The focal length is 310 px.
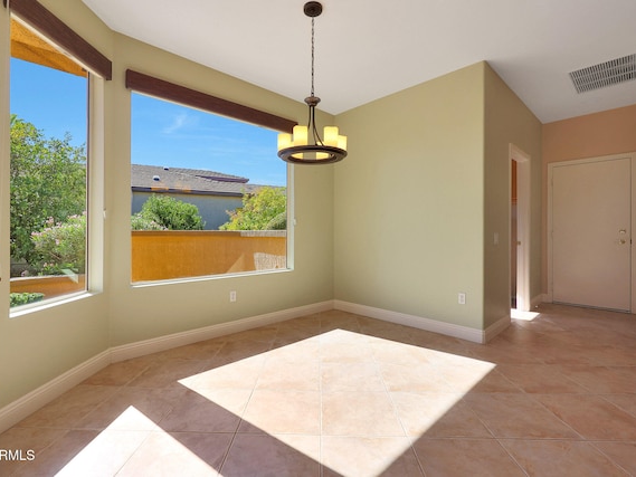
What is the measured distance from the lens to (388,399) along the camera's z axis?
6.77ft

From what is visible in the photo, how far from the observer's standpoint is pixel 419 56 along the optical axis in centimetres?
297

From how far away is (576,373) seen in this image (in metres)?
2.47

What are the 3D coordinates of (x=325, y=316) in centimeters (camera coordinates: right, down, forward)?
(10, 103, 407)

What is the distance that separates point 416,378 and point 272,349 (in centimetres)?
131

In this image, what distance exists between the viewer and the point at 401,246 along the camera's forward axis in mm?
3723

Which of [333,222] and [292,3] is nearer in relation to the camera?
[292,3]

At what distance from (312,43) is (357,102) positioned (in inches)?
56.1

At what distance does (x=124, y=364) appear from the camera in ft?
8.26

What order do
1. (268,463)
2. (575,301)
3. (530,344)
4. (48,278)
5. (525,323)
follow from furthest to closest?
(575,301) → (525,323) → (530,344) → (48,278) → (268,463)

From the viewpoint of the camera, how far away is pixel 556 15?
243cm

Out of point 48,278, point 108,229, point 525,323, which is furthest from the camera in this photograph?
point 525,323

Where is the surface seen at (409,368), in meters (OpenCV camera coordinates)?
(0.75, 1.06, 2.54)

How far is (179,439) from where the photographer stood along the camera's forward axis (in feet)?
5.35

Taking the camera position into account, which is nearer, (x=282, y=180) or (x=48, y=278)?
(x=48, y=278)

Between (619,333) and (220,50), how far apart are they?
16.7 ft

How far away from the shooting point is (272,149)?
387 centimetres

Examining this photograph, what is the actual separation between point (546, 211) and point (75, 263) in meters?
6.01

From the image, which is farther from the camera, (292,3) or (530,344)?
(530,344)

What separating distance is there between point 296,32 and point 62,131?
197cm

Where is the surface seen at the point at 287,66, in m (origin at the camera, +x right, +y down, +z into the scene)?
(-0.31, -1.76, 3.14)

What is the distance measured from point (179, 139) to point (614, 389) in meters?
4.09

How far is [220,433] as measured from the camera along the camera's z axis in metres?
1.69
